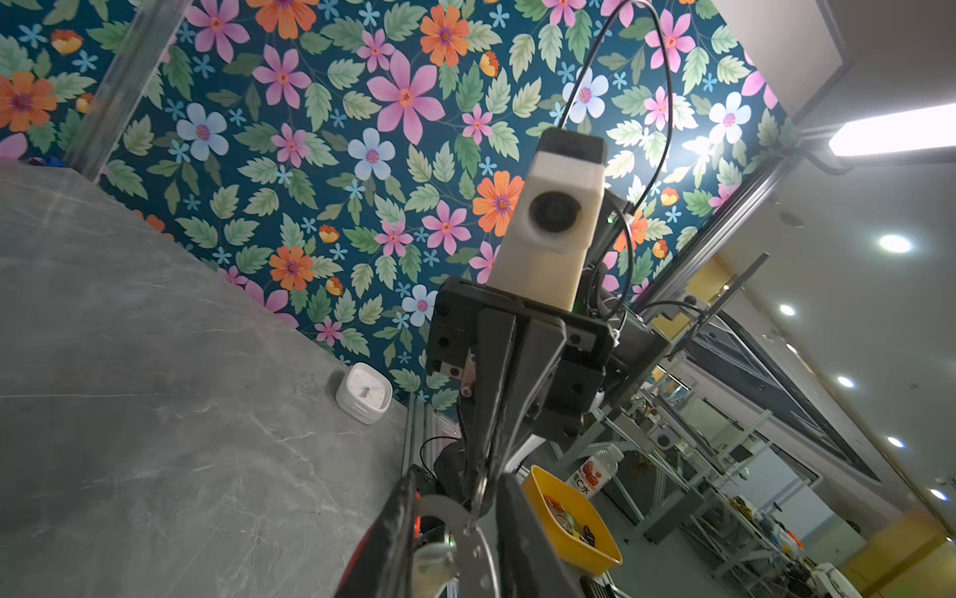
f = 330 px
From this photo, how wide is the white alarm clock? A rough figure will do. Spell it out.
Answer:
nine centimetres
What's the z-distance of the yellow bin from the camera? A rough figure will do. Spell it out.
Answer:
sixty-seven centimetres
